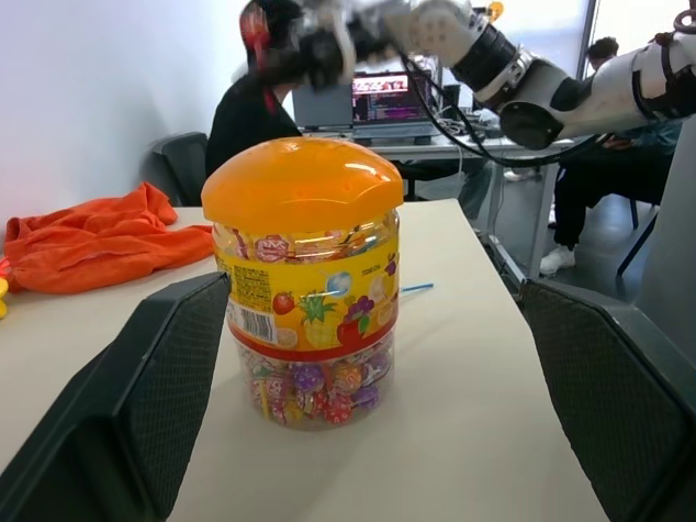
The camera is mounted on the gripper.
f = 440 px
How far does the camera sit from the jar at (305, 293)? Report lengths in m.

0.264 m

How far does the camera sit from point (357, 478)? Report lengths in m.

0.275 m

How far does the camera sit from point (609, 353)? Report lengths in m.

0.069 m

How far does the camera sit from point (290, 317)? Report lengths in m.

0.271 m

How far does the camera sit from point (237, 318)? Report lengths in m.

0.292 m

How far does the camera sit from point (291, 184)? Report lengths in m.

0.251 m

